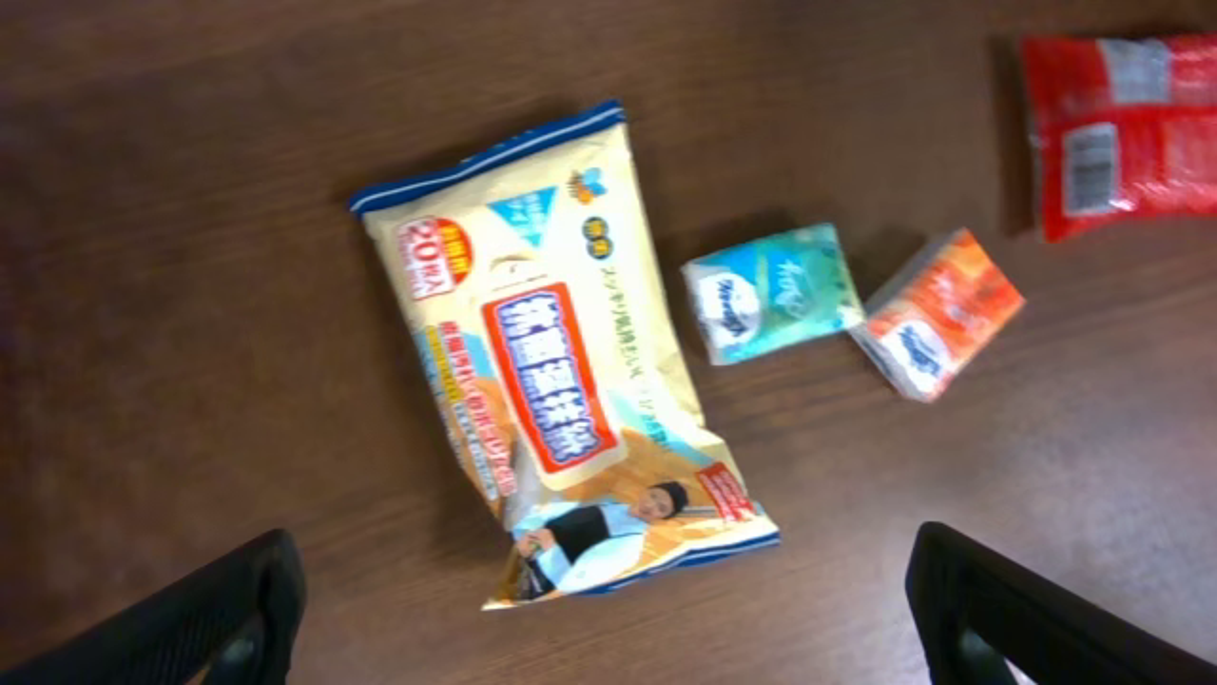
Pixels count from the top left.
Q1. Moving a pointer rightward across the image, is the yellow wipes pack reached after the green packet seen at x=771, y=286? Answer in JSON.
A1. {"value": "no"}

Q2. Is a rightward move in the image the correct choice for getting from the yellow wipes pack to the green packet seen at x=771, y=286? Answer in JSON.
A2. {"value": "yes"}

